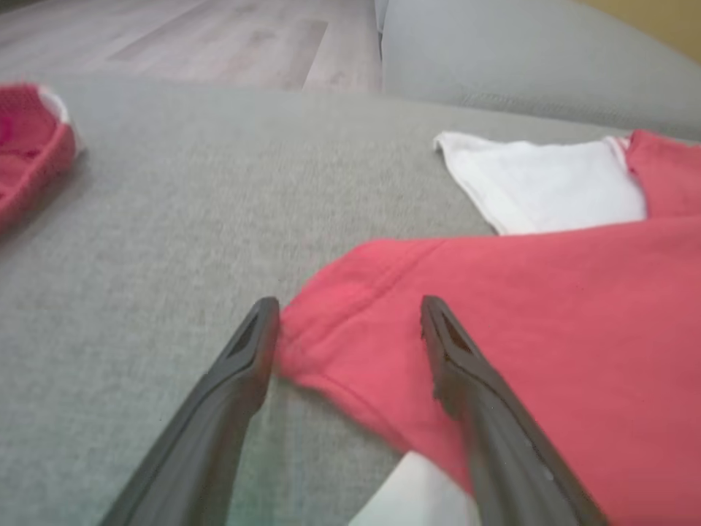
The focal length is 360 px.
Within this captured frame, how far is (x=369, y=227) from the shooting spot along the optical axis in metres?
0.148

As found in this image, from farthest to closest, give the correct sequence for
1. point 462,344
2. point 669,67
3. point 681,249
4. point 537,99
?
point 669,67 > point 537,99 > point 681,249 > point 462,344

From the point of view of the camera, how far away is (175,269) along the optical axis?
0.125 meters

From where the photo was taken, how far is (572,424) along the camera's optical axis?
9.2cm

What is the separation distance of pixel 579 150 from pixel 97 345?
0.258 metres

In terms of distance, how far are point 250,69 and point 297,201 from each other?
137.2cm

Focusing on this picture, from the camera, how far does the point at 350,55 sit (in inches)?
60.42

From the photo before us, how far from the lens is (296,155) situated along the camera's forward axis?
18.7 centimetres

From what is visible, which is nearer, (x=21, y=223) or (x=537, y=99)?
(x=21, y=223)

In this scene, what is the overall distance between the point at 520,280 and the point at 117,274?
0.457ft

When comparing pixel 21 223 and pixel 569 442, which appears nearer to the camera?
pixel 569 442

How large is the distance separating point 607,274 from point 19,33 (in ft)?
6.929

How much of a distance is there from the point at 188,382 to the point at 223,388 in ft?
0.108

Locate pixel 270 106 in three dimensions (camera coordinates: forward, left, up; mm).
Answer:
(235, 52, 101)

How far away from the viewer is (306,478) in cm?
8.5

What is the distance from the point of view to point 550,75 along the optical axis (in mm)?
450

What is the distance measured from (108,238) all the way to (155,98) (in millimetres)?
140

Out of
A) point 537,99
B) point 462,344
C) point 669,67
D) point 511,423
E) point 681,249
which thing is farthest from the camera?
point 669,67

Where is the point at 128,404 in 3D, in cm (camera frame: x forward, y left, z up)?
(9.2, 6.0, -3.8)

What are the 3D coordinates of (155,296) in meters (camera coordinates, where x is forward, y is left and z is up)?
(0.117, 0.064, -0.011)

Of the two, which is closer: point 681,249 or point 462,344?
point 462,344

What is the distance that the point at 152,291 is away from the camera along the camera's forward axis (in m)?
0.118

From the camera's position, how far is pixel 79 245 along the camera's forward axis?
0.425 ft
